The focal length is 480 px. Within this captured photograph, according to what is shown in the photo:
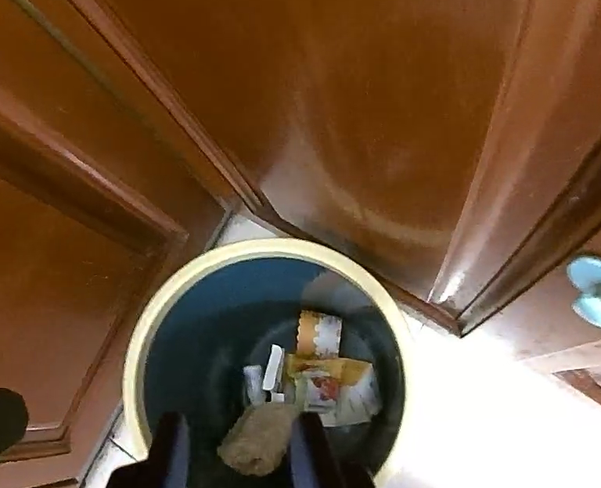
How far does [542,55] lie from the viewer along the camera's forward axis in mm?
97

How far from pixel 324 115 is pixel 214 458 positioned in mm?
385

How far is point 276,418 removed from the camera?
47.8cm

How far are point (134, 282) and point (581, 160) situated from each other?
0.460 metres

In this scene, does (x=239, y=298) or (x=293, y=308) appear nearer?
(x=239, y=298)

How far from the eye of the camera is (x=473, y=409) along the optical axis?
530mm

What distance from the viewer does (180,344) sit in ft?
1.435

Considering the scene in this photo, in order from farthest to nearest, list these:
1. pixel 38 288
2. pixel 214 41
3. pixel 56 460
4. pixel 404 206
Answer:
pixel 56 460
pixel 38 288
pixel 404 206
pixel 214 41

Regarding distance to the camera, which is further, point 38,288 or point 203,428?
point 203,428

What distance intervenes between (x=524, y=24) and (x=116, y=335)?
1.670ft

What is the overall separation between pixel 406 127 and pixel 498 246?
8.5cm

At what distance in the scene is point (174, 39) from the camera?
0.213 meters

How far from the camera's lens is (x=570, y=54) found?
9.1 centimetres

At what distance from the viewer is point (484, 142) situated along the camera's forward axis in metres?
0.152

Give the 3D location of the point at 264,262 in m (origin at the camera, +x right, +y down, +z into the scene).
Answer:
(-0.031, 0.016, 0.416)

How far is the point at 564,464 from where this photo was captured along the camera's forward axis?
0.487m

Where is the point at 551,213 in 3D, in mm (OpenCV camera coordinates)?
(93, -14, 161)

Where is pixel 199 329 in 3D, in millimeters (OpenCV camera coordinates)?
(-100, 84, 460)

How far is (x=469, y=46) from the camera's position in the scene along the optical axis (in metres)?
0.112

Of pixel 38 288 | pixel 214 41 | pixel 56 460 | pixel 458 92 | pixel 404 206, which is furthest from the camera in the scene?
pixel 56 460

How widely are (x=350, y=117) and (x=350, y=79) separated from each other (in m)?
0.031

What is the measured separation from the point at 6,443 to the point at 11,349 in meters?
0.284
